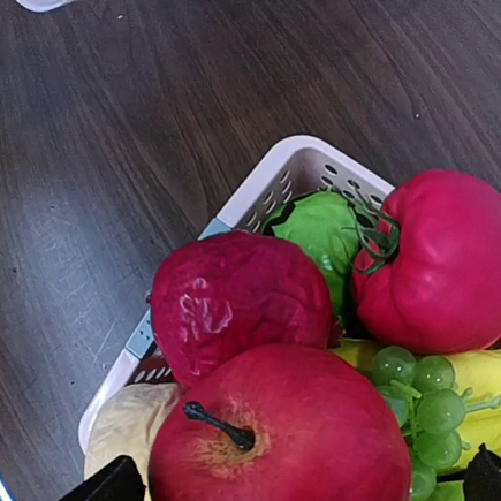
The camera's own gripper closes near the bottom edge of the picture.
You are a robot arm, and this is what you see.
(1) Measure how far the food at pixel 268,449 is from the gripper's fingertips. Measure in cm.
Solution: 1.8 centimeters
